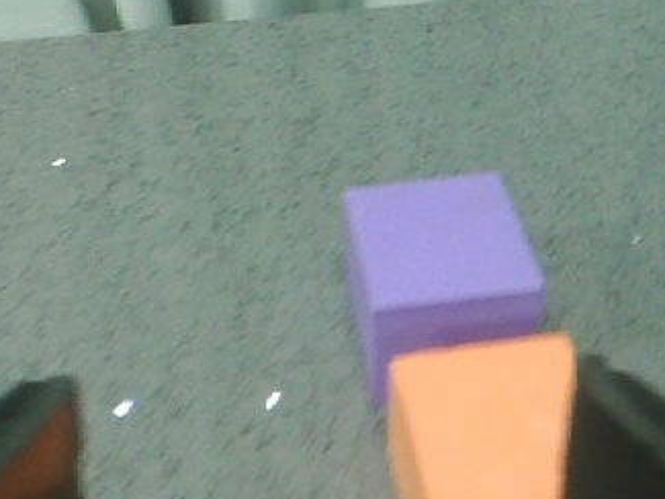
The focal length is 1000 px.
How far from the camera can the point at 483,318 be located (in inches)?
13.86

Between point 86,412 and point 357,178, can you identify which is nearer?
point 86,412

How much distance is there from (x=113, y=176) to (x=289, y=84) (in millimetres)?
107

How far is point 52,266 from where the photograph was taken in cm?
43.8

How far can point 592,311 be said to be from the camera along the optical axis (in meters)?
0.41

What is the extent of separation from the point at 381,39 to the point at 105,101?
153 millimetres

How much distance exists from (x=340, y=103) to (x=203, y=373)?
0.578 feet

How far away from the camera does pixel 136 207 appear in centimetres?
46.2

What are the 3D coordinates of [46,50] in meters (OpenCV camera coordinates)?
(-0.158, -0.110, 0.550)

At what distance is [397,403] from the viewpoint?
12.70 inches

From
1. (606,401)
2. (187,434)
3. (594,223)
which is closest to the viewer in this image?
(606,401)

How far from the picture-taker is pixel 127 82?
0.53 metres

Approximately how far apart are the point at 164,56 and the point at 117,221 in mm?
127

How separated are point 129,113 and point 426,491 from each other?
0.29m

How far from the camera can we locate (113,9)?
57.0cm

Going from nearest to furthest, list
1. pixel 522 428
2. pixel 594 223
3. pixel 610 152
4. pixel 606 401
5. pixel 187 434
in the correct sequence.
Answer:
pixel 606 401, pixel 522 428, pixel 187 434, pixel 594 223, pixel 610 152

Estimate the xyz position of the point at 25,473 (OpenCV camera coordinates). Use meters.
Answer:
(-0.028, 0.021, 0.094)

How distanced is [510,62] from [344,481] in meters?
0.26

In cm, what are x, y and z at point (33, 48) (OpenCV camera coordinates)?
(-16.5, -11.1, 55.0)

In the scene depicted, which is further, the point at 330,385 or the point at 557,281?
the point at 557,281

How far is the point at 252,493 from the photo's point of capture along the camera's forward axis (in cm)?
36.1

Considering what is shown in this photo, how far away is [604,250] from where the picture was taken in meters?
0.43

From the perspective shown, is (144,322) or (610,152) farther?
(610,152)
